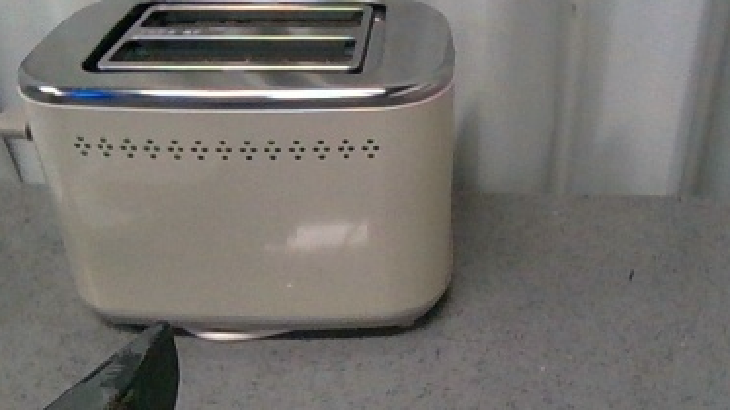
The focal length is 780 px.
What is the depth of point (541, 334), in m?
0.513
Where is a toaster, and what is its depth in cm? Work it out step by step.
Pixel: (248, 151)
Endpoints: (43, 166), (451, 166)
Size in pixels = 451 - 43 = 408 px
Physical size ~ 23.8 cm
Distance from the camera = focal length * physical size / size in pixels = 780 * 23.8 / 408 = 45.5 cm
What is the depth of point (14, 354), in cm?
50.1
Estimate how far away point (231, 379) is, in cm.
47.9
